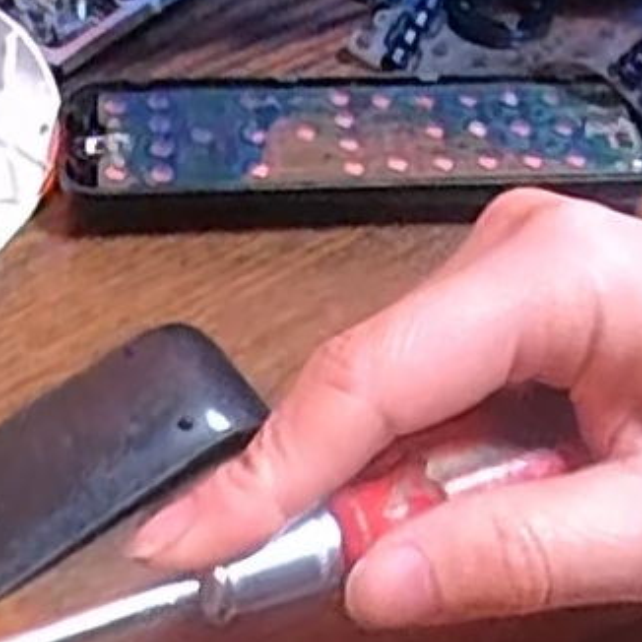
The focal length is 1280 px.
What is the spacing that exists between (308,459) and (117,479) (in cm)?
8.8

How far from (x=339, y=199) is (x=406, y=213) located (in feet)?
0.060

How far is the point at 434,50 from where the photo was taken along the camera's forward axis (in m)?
0.382

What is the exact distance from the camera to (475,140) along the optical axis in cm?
33.8

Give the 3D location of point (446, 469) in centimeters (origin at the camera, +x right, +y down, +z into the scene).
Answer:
(2.0, 2.3, 20.5)

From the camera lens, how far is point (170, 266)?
0.319 meters

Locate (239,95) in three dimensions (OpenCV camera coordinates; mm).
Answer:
(-22, -60, 340)

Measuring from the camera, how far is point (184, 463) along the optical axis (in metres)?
0.271

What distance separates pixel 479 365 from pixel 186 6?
225mm

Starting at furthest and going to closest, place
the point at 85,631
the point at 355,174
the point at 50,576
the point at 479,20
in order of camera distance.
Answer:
1. the point at 479,20
2. the point at 355,174
3. the point at 50,576
4. the point at 85,631

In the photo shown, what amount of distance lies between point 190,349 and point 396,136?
0.287 ft

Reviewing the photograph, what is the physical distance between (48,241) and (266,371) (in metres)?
0.066

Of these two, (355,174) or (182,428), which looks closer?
(182,428)

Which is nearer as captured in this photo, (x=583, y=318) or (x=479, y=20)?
(x=583, y=318)

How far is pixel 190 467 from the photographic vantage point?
272mm

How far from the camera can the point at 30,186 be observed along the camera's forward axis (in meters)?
0.328

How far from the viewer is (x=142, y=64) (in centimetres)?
37.0

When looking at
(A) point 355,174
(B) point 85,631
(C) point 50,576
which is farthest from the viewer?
(A) point 355,174

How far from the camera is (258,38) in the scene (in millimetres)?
384

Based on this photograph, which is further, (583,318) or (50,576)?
(50,576)

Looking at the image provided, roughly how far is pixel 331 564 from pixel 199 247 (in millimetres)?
140

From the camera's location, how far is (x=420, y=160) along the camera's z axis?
1.084 ft

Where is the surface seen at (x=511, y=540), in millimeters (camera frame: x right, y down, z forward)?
(28, 31, 192)
